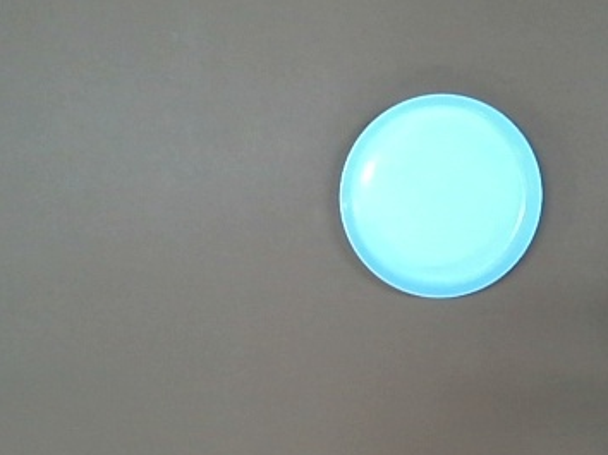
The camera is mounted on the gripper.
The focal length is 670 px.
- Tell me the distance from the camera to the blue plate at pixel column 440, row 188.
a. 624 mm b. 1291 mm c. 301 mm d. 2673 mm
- a. 624 mm
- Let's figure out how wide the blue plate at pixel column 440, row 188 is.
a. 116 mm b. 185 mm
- b. 185 mm
